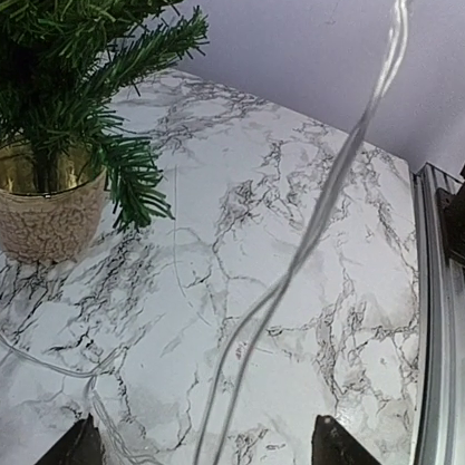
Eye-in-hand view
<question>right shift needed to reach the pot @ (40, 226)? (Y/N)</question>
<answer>N</answer>
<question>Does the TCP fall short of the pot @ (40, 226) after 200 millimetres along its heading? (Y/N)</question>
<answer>N</answer>
